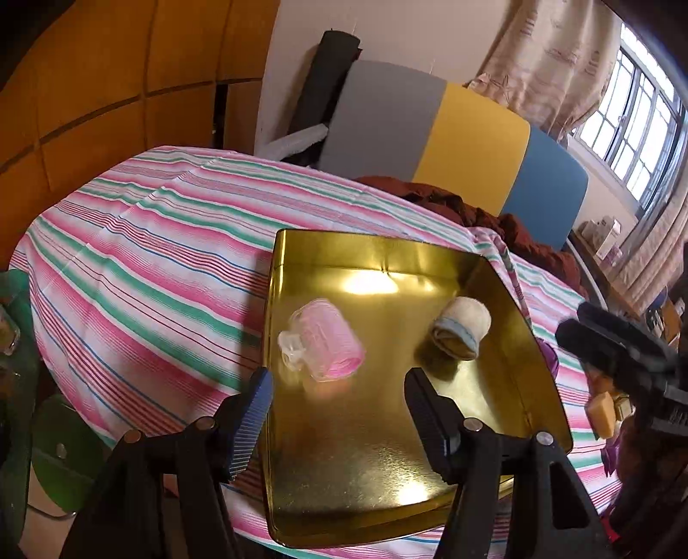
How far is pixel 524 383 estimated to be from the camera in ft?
0.765

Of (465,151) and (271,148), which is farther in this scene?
(465,151)

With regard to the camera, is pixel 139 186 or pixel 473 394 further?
pixel 139 186

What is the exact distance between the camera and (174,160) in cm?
46.3

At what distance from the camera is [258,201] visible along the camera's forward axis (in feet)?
1.285

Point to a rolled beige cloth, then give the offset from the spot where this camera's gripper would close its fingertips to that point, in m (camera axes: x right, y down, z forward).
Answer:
(460,329), offset (0.120, -0.006, 0.107)

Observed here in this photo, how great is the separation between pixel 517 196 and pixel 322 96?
90.0cm

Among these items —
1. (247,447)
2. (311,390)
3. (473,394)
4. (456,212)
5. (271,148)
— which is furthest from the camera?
(456,212)

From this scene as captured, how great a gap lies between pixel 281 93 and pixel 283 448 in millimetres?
1495

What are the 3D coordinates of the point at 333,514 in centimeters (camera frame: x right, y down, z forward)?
(-0.3, 15.5, 14.5)

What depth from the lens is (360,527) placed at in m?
0.140

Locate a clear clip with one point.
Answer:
[292, 348]

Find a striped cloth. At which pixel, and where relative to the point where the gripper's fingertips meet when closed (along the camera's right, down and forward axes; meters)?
(151, 267), offset (-0.225, -0.075, 0.129)

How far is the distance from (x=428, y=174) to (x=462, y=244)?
1.952ft

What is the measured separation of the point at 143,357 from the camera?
7.45 inches

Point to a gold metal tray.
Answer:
(387, 465)

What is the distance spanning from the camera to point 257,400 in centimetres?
9.4

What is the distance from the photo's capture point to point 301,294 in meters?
0.281

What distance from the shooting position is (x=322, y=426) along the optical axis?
0.192 meters

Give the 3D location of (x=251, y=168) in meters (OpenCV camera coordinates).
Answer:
(-0.177, -0.269, 0.472)

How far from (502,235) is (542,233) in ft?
1.160
